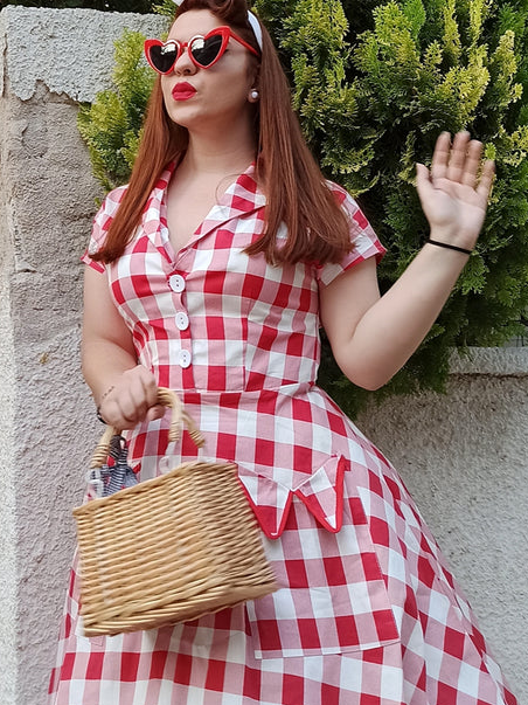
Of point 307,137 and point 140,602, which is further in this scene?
point 307,137

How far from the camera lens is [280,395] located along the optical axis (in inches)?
71.6

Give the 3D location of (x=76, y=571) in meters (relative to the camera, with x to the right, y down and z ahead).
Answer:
(-0.35, 0.41, 1.76)

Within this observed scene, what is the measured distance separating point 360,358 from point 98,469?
55 cm

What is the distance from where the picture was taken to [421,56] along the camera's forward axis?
2.16m

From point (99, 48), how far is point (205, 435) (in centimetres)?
141

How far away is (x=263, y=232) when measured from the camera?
182cm

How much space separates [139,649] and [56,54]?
171cm

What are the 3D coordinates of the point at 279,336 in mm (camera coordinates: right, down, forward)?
(30, -33, 1856)

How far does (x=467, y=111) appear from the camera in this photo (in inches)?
84.5

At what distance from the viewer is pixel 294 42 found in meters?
2.25

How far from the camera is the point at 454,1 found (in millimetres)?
2161

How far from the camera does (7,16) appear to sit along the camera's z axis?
2.59 meters

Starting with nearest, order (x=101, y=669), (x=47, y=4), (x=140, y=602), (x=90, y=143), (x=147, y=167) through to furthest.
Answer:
1. (x=140, y=602)
2. (x=101, y=669)
3. (x=147, y=167)
4. (x=90, y=143)
5. (x=47, y=4)

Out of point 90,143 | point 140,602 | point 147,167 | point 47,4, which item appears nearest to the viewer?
point 140,602

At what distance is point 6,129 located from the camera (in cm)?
258

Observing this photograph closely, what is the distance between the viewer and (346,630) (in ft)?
5.24

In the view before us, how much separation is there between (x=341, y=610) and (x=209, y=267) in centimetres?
67

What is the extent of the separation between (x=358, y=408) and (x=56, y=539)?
859 millimetres

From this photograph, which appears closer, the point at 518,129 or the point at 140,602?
the point at 140,602

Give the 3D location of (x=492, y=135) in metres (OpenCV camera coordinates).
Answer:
(0.54, -0.51, 2.22)

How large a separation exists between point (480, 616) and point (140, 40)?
72.5 inches

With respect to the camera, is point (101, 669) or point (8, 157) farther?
point (8, 157)
